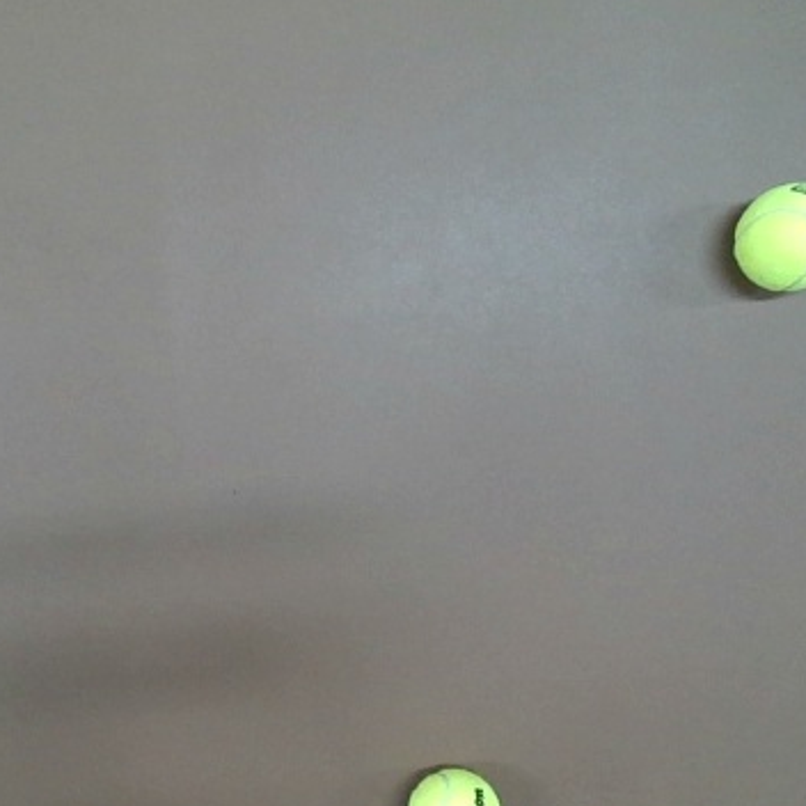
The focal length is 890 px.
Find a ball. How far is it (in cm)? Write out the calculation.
Position in the image: (793, 232)
Endpoints: (793, 184), (793, 289)
Size in the image = 289 - 184 = 105 px
Real size ~ 6.4 cm
Distance = focal length * real size / size in the image = 890 * 6.4 / 105 = 54.2 cm
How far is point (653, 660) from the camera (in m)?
0.650
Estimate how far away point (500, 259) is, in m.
0.606
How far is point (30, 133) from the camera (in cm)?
60.2
